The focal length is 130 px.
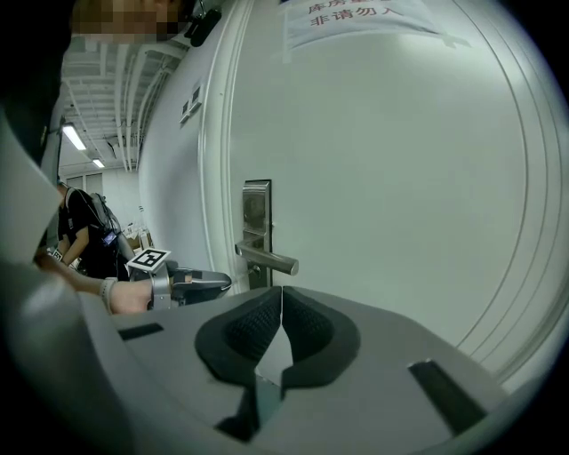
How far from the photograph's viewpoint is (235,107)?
0.830ft

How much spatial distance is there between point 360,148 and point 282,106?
15.8 centimetres

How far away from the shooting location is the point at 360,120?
5.53 inches

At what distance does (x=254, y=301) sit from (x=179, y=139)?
29.31 inches

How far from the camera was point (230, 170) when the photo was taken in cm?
29.5

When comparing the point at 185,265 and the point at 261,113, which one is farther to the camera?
the point at 185,265

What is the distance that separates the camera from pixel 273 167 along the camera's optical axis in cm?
23.1

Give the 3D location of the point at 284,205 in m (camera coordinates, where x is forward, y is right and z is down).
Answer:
(0.236, -0.002, -0.032)

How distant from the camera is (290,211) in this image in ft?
0.76

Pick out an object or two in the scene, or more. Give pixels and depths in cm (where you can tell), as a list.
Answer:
- paper notice (356,19)
- handle (268,260): 19.3 cm
- lock plate (256,218): 26.2 cm

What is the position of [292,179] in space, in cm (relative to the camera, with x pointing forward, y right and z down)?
(21.6, 1.3, -7.2)

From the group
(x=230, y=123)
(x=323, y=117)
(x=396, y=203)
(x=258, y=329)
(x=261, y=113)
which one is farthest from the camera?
(x=230, y=123)

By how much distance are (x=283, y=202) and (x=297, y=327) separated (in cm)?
19.1

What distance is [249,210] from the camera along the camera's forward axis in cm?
26.9

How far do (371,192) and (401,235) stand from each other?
71 mm

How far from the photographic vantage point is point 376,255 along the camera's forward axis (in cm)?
16.8

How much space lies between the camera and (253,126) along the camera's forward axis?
235 millimetres

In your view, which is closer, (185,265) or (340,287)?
(340,287)
